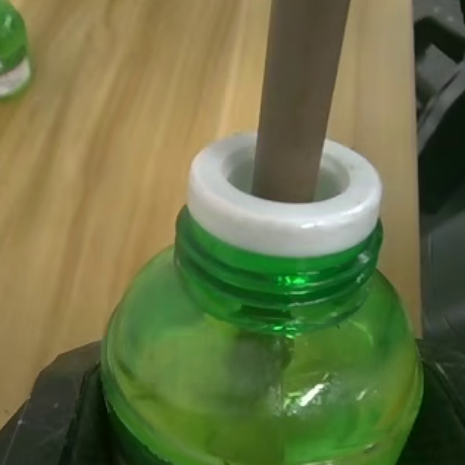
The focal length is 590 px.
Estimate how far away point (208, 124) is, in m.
0.286
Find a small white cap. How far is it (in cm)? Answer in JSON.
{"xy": [330, 224], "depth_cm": 6.1}
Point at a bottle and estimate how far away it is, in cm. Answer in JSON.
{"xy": [262, 364], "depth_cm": 6.7}
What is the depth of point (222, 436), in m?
0.067
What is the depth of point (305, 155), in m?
0.065
